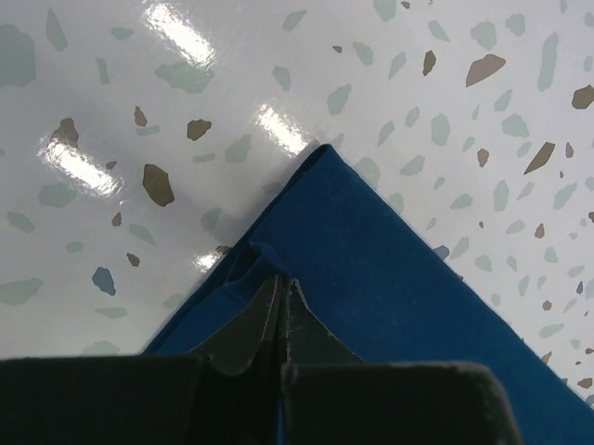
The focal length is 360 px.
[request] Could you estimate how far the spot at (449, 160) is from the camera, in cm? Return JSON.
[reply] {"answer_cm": 21.3}
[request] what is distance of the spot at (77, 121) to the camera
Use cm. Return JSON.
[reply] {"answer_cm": 15.6}
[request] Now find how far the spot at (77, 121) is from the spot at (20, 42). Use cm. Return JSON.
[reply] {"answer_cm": 3.4}
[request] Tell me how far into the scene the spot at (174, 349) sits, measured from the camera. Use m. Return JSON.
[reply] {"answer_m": 0.199}
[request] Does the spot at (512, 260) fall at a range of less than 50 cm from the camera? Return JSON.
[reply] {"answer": true}
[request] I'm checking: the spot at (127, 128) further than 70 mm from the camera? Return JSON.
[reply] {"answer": true}
